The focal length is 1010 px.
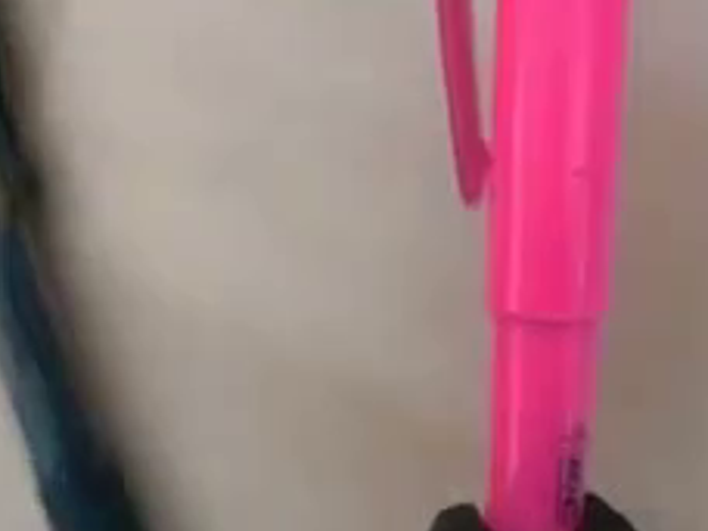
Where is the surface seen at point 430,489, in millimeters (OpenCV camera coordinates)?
(9, 27, 119)

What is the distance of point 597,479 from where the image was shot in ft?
0.37

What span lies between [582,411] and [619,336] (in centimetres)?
2.8

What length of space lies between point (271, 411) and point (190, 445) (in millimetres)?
12

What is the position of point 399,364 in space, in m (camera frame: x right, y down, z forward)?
(0.006, 0.012, 0.118)

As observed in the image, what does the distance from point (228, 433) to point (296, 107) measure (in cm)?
4.0

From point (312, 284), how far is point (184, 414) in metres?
0.02

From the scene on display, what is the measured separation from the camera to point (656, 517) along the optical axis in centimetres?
11.3

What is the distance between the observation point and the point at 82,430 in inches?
4.95

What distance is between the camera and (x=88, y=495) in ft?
0.41

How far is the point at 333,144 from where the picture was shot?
0.386 feet

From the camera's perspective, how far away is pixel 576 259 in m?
0.08

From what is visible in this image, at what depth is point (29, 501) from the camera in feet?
0.43

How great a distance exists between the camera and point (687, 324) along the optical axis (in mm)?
110

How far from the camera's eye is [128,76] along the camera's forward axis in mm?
123

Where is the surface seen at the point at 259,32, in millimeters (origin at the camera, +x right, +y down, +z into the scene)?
(-10, -26, 118)

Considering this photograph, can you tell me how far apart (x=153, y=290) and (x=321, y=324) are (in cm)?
2.1
